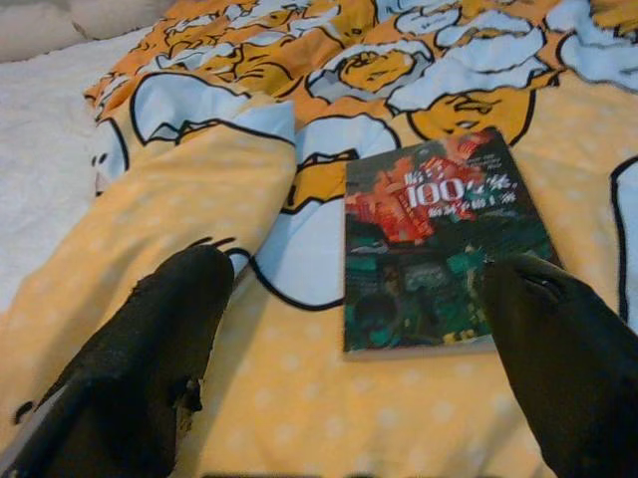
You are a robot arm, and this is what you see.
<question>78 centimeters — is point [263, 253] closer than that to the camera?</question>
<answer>yes</answer>
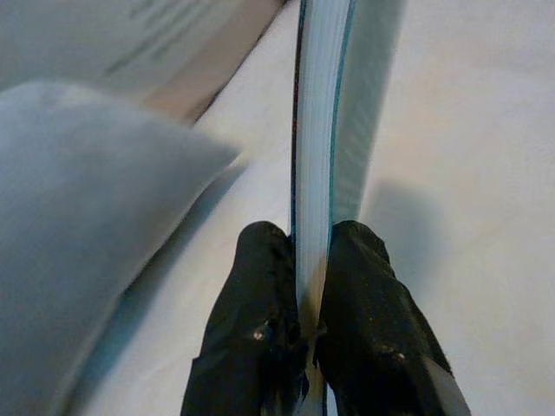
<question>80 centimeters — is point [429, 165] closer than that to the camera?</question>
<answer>yes</answer>
